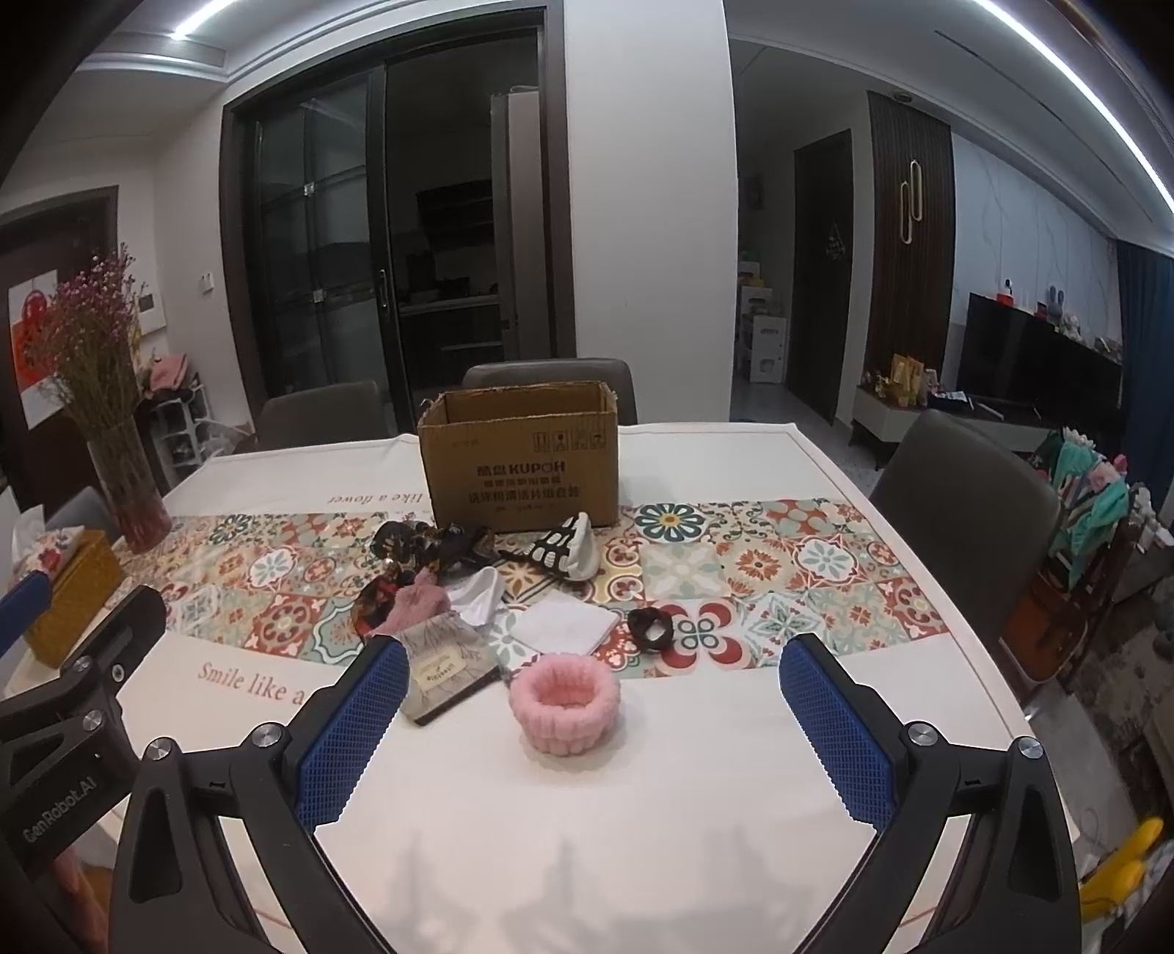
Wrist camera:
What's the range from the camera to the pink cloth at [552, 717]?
0.287 metres
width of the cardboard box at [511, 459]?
0.226 metres
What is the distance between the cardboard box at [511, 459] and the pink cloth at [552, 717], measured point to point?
0.305 metres
